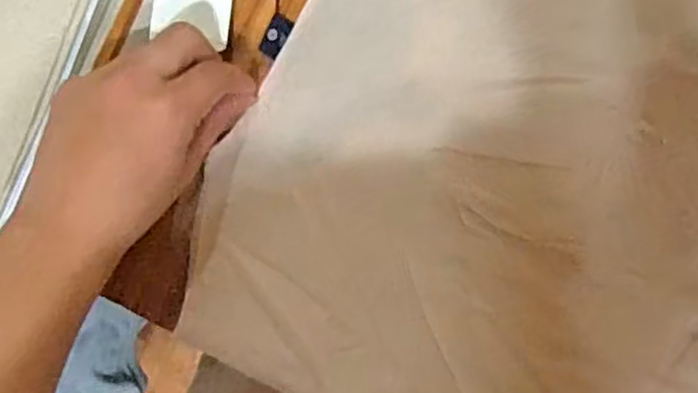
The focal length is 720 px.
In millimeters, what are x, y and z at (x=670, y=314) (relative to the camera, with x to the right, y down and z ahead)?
(189, 71, 455)

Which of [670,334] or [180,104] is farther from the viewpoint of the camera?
[670,334]

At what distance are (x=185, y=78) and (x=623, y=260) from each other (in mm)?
277

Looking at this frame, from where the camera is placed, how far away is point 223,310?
0.445 metres

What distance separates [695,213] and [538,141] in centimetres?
9.9

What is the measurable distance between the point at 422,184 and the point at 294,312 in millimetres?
111

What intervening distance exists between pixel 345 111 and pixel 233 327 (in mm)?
151

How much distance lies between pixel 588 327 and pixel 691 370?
0.066 metres

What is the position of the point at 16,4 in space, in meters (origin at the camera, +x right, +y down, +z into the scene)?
(-0.198, -0.114, 0.412)

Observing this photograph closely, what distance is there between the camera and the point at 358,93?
42.8 centimetres

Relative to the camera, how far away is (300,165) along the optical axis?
437mm

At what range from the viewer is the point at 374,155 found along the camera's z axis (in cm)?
43.3

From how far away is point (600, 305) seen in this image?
45.3 centimetres

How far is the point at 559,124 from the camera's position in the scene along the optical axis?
43.8cm

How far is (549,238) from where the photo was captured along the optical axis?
1.469ft

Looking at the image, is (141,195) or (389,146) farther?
(389,146)

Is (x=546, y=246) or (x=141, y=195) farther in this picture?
(x=546, y=246)

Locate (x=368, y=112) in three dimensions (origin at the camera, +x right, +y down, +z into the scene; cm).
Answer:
(1.0, -4.9, 43.0)

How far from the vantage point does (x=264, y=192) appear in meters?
0.440

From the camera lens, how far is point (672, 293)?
1.488 feet

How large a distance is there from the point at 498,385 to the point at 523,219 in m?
0.103
